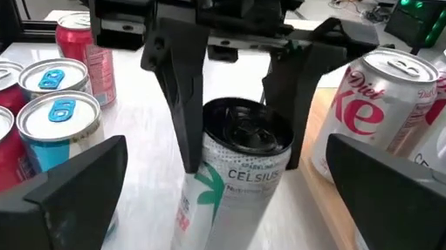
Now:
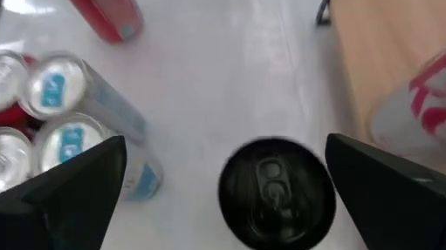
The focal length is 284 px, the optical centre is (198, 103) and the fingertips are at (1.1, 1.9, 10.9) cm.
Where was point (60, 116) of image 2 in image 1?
[54, 92]
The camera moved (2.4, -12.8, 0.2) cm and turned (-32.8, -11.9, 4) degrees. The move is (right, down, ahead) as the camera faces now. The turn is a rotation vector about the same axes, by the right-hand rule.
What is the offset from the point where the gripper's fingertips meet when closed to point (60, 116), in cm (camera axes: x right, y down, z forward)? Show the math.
Same point in image 1: (54, 92)
Lens distortion: small
With the camera's turn undone = (54, 92) rotated by (32.8, 11.9, -4) degrees = (97, -76)
Shift in y = -76 − 116 = -192 px
Pixels from centre = -76 − 103 = -179 px
Depth = (focal length × move down − pixels from centre × move ahead) / shift = (284 × (-12.8) − (-179) × 0.2) / (-192) = (-3635.2 − (-35.8)) / (-192) = -3599.4 / (-192) = 18.7 cm
Right of the camera = (x − centre x) × depth / focal length = (60 − 198) × 18.7 / 284 = -9.1 cm
Down from the camera = (y − centre y) × depth / focal length = (116 − 103) × 18.7 / 284 = 0.9 cm
From the fingertips = (right, down, depth) − fingertips = (-9.1, 0.9, 18.7) − (1.1, 1.9, 10.9) = (-10.2, -1.0, 7.8) cm
Would closing now pinch that exact spot? no
